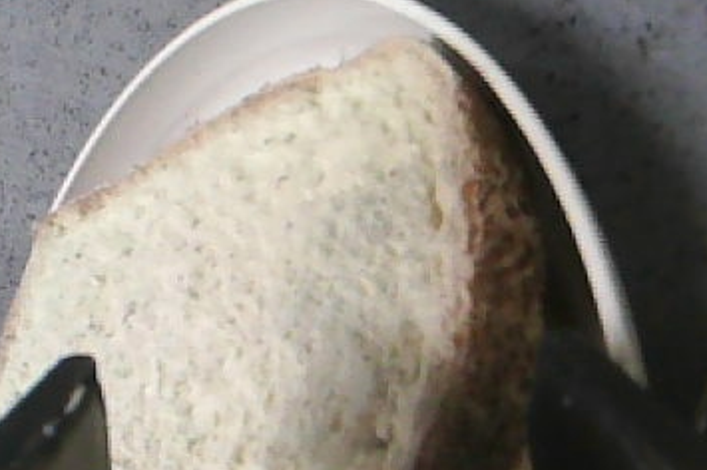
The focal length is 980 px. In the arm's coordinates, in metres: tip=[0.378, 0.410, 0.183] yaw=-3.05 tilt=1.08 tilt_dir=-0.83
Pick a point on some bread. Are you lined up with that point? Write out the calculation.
Bread: at (301, 295)
Spot straight below the gripper: (460, 432)
Error right in the picture ≈ -0.029 m
Error up in the picture ≈ 0.025 m
Picture right, in the arm's axes = (cos(yaw), sin(yaw)) = (cos(-3.05), sin(-3.05)) = (-0.996, -0.091)
Picture up, in the arm's axes = (-sin(yaw), cos(yaw)) = (0.091, -0.996)
Move = error right × picture right + error up × picture up = -0.029 × (-0.996, -0.091) + 0.025 × (0.091, -0.996) = (0.031, -0.022) m
Target = tip + move = (0.378, 0.410) + (0.031, -0.022) = (0.409, 0.388) m
Distance to move = √(0.031² + (-0.022)²) = 0.038 m
Lined up (within 0.02 m)? 0.038 ≥ 0.02, so no
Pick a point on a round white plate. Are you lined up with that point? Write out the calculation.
Round white plate: at (283, 30)
Spot straight below the gripper: (460, 432)
Error right in the picture ≈ -0.057 m
Error up in the picture ≈ 0.095 m
Picture right, in the arm's axes = (cos(yaw), sin(yaw)) = (cos(-3.05), sin(-3.05)) = (-0.996, -0.091)
Picture up, in the arm's axes = (-sin(yaw), cos(yaw)) = (0.091, -0.996)
Move = error right × picture right + error up × picture up = -0.057 × (-0.996, -0.091) + 0.095 × (0.091, -0.996) = (0.065, -0.089) m
Target = tip + move = (0.378, 0.410) + (0.065, -0.089) = (0.443, 0.321) m
Distance to move = √(0.065² + (-0.089)²) = 0.110 m
Lined up (within 0.02 m)? 0.110 ≥ 0.02, so no
